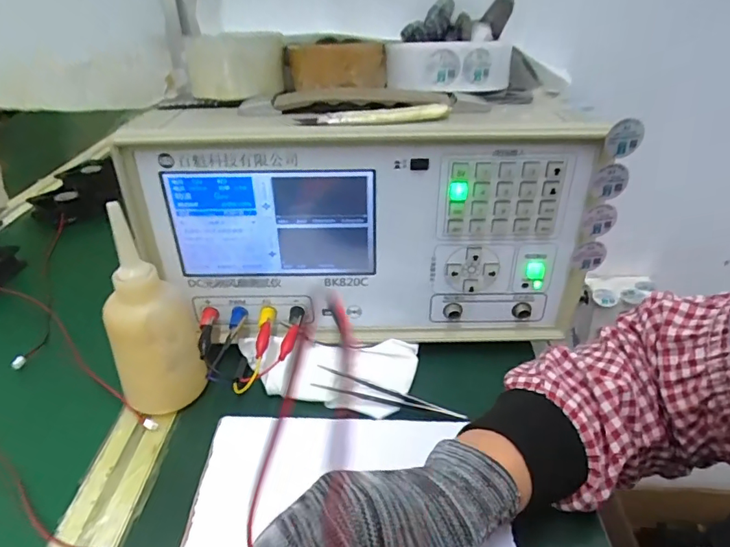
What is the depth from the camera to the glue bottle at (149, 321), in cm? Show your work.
Opposite edges: (115, 201), (175, 412)
Physical span across the view ≈ 16.6 cm
Span in pixels = √((175 − 115)² + (412 − 201)²) = 219 px
Focal length ≈ 490 px
Depth = focal length × physical span / span in pixels = 490 × 16.6 / 219 = 37.1 cm
